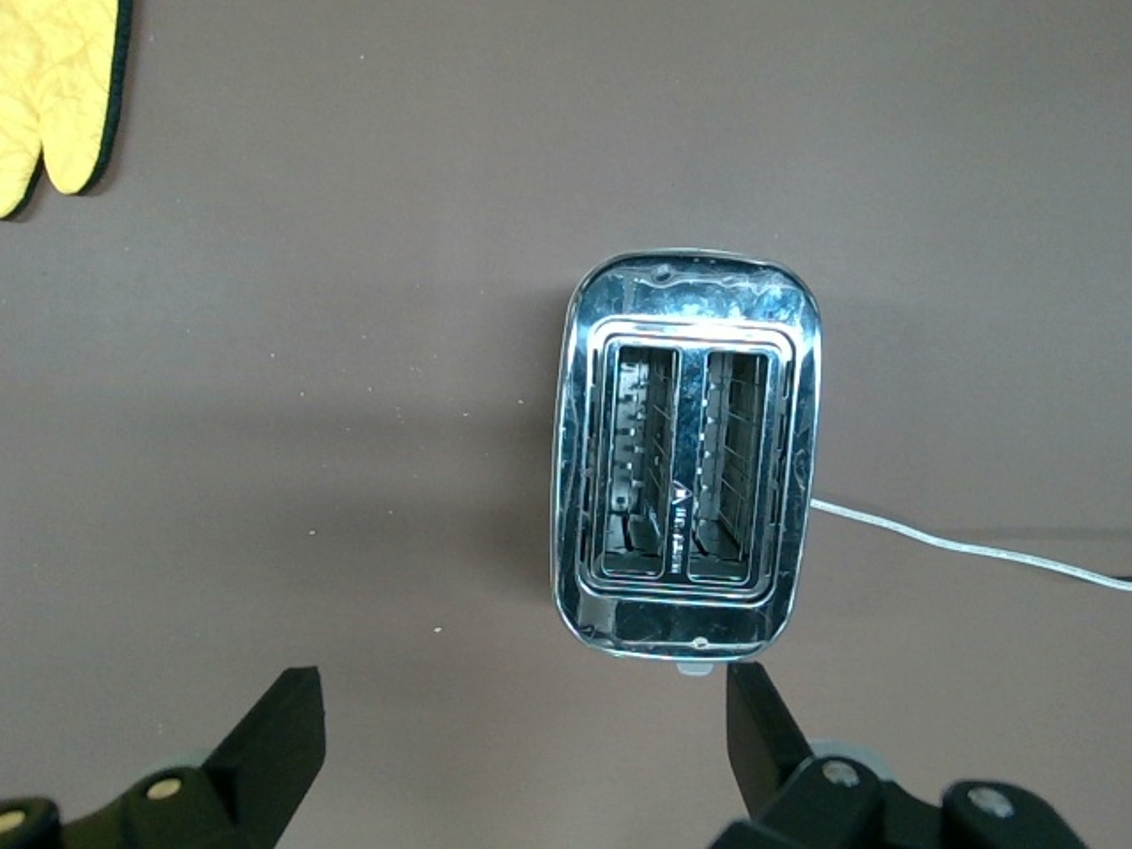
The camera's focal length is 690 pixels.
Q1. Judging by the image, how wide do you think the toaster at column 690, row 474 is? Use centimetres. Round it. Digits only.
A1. 16

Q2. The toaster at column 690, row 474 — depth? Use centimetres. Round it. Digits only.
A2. 41

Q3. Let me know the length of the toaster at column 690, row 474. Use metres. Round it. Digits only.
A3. 0.25

